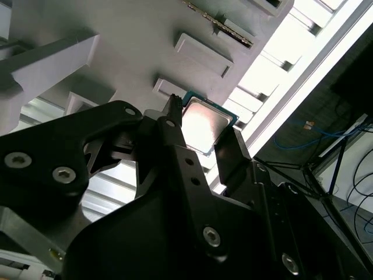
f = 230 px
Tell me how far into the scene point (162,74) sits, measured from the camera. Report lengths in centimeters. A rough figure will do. 24 centimeters
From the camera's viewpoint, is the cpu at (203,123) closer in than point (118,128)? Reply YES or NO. NO
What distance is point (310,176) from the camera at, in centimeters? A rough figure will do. 117 centimeters
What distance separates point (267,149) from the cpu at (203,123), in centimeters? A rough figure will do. 128 centimeters
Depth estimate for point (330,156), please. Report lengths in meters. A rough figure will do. 1.19 meters
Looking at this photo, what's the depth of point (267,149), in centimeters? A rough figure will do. 135 centimeters
